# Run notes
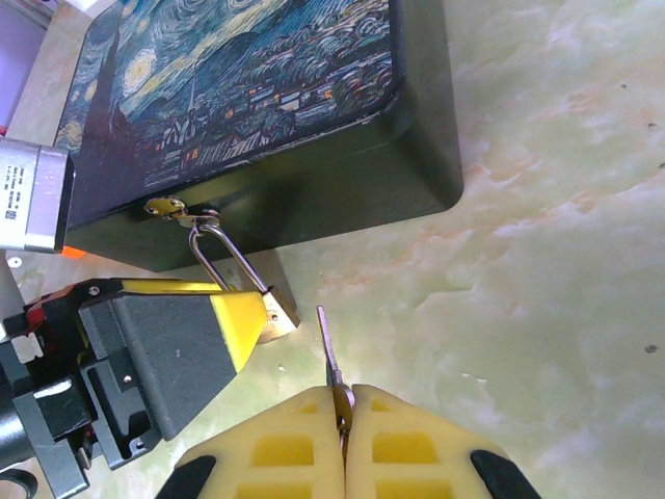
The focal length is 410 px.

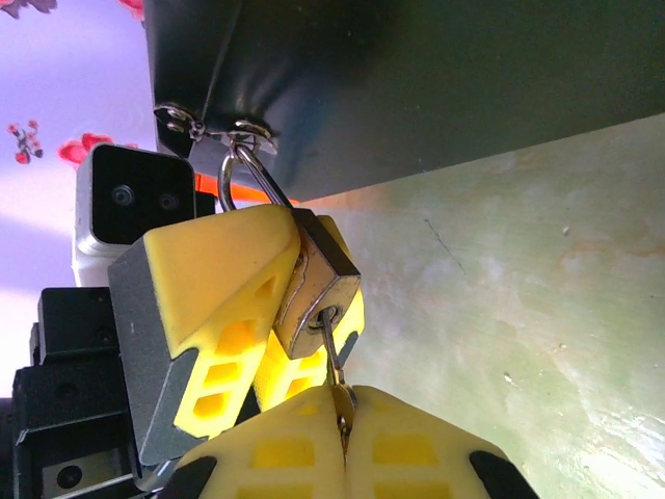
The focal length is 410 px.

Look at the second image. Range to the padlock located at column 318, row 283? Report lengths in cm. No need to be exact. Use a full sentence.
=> The depth of the padlock located at column 318, row 283 is 9 centimetres.
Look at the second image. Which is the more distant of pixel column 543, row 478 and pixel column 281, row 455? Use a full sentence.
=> Of the pair pixel column 543, row 478 and pixel column 281, row 455, the one farther out is pixel column 543, row 478.
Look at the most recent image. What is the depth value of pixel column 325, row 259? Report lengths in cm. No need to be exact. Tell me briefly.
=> Pixel column 325, row 259 is at a depth of 9 centimetres.
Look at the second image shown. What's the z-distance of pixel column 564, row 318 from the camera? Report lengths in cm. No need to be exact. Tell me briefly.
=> Pixel column 564, row 318 sits 12 centimetres from the camera.
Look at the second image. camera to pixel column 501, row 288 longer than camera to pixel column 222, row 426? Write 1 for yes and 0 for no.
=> 1
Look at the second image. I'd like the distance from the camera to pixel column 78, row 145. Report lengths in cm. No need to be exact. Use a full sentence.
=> Relative to the camera, pixel column 78, row 145 sits at a depth of 65 centimetres.
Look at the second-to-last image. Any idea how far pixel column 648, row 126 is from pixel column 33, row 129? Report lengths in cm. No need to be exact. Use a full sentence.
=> As the crow flies, pixel column 648, row 126 to pixel column 33, row 129 is 67 centimetres.
